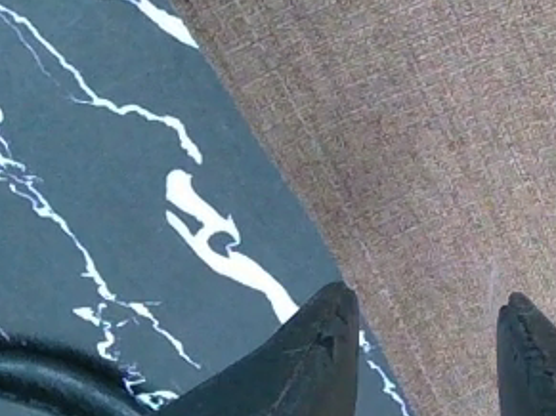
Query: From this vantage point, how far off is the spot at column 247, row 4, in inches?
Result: 6.7 inches
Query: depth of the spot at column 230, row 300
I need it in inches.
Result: 8.3 inches
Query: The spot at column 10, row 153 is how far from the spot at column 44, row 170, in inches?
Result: 0.3 inches
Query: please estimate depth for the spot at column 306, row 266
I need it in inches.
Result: 8.0 inches
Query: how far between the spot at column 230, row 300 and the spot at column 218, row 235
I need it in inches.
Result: 0.7 inches
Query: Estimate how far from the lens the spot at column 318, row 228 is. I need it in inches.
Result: 7.7 inches
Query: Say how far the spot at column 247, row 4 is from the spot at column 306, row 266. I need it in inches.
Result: 2.6 inches
